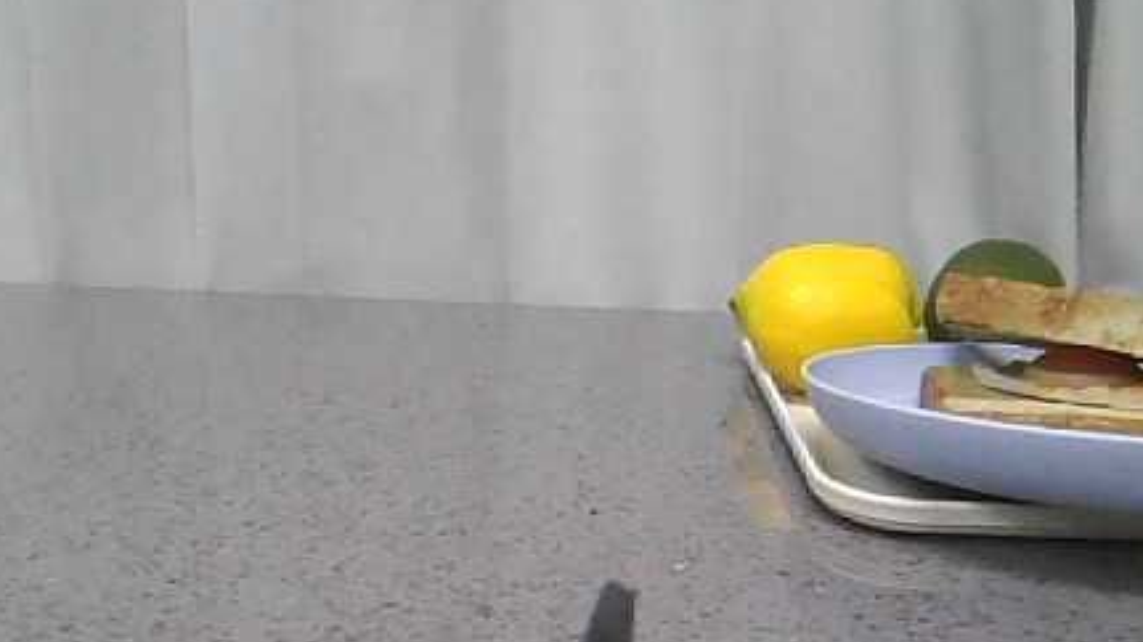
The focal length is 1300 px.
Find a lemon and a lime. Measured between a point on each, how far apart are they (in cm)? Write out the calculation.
Lemon: pixel (823, 309), depth ≈ 58.6 cm
Lime: pixel (995, 256), depth ≈ 63.4 cm
Difference across the image ≈ 9.8 cm
Depth difference = 63.4 − 58.6 = 4.8 cm
Distance = √(difference across the image² + depth difference²) = √(9.8² + 4.8²) = 10.9 cm
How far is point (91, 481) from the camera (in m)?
0.472
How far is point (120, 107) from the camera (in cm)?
72.9
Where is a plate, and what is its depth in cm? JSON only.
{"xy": [1109, 444], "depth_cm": 39.4}
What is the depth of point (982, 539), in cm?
45.0
